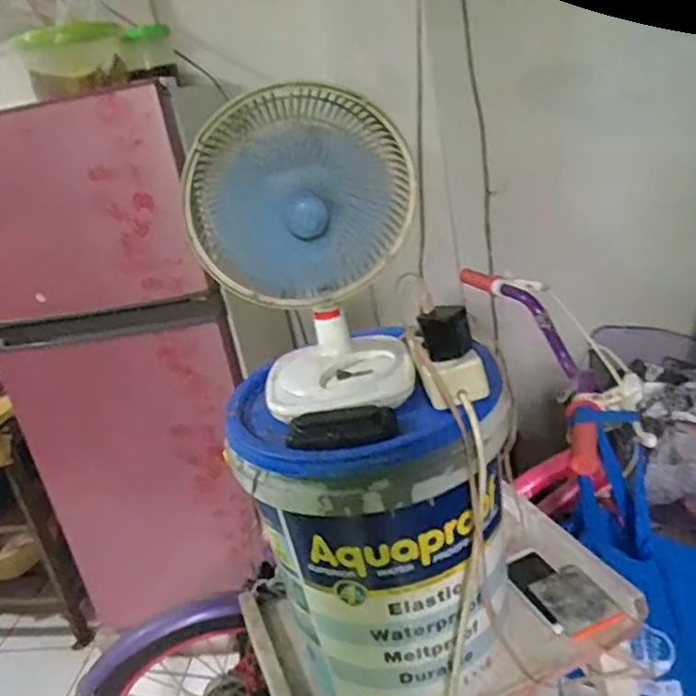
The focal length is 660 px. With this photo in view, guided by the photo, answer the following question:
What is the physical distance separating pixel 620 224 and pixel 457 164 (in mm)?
525

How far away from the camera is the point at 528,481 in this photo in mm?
1196

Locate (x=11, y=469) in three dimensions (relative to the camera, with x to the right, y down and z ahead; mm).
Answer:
(-865, 314, 1707)

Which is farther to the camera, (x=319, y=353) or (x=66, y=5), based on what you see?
(x=66, y=5)

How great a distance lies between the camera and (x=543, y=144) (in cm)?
184.8

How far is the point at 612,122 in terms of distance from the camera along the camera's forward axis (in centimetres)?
184.2

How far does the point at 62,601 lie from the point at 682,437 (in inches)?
68.94

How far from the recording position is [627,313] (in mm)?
1957

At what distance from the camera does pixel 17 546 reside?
1.834 metres

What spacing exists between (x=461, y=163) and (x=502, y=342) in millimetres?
520

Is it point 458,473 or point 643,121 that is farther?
point 643,121

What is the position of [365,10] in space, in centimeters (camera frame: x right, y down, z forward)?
(4.4, -86.7, 170.7)

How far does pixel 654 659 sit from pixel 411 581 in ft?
1.598

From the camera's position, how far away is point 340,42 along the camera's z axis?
176.4 centimetres

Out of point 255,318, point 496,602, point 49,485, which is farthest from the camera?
point 49,485

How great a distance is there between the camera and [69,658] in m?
1.921

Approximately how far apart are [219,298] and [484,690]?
2.925 ft

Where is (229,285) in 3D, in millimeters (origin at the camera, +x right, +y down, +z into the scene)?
(-118, -62, 662)

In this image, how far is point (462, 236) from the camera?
1853mm

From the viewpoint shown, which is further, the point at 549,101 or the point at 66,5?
the point at 549,101

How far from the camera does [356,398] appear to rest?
69.9 centimetres

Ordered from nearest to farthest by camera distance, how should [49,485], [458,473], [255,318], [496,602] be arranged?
1. [458,473]
2. [496,602]
3. [255,318]
4. [49,485]

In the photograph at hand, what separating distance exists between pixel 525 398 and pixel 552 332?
0.799 m
